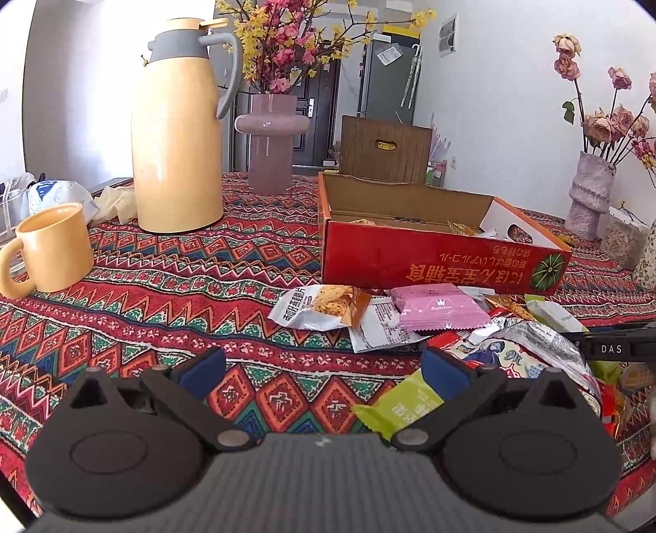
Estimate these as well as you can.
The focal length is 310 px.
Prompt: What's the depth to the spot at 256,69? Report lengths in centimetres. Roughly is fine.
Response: ~46 centimetres.

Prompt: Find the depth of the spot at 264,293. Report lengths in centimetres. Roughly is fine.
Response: ~29 centimetres.

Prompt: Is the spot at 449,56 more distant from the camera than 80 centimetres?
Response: Yes.

